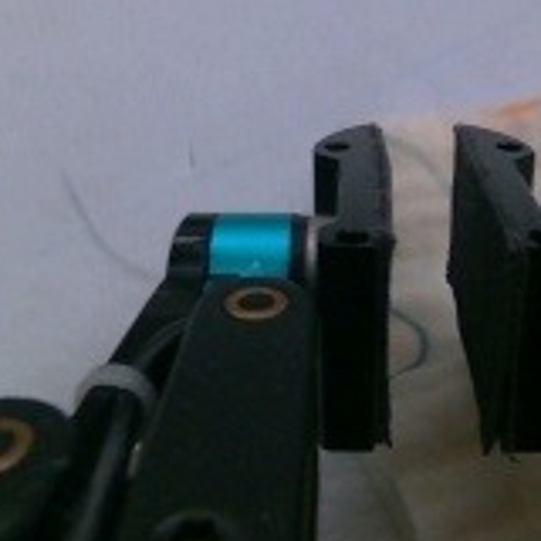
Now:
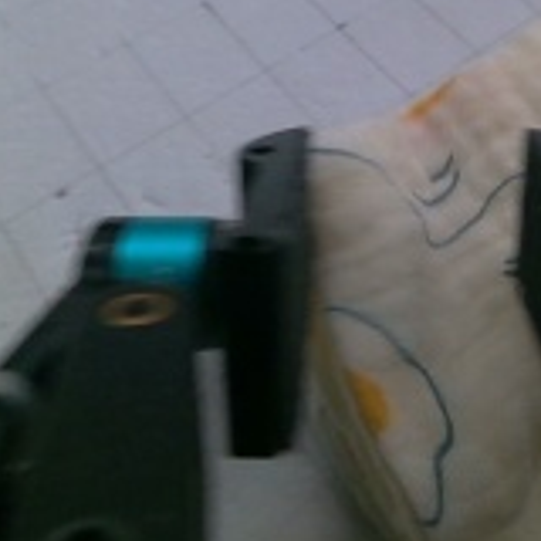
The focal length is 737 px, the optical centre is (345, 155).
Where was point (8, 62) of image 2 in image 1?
hidden
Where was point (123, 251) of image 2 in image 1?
on the gripper
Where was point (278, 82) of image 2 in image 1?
out of view
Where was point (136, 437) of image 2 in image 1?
on the gripper
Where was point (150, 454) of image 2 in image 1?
on the gripper
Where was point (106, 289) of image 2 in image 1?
on the gripper
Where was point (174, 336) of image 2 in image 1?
on the gripper
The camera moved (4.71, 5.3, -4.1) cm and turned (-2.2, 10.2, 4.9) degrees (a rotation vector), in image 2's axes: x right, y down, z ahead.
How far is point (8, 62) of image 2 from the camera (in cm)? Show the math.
Match in image 1: hidden, so can't triangulate
Depth ≈ 15.3 cm
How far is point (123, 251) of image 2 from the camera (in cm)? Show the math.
Match in image 1: it moves with the camera, so can't triangulate
Depth ≈ 7.9 cm
